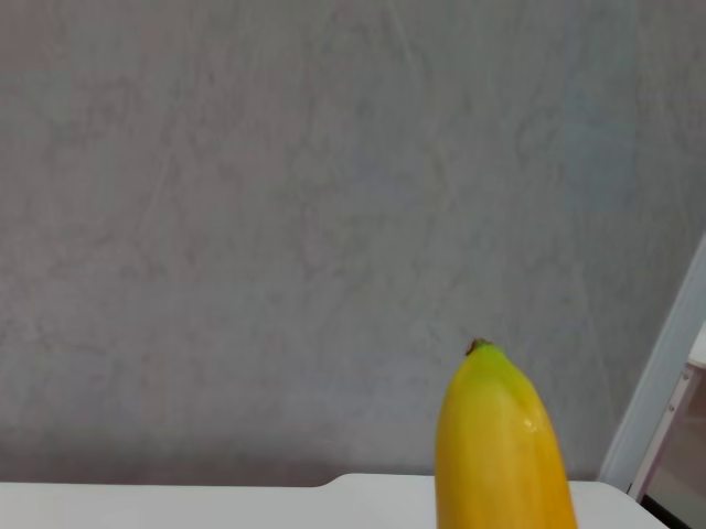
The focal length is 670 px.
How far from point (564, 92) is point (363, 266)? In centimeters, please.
23.1 cm
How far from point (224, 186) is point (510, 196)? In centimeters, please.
25.7 cm
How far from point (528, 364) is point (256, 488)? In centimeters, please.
29.5 cm
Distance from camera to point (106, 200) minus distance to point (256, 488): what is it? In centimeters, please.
-10.1 cm
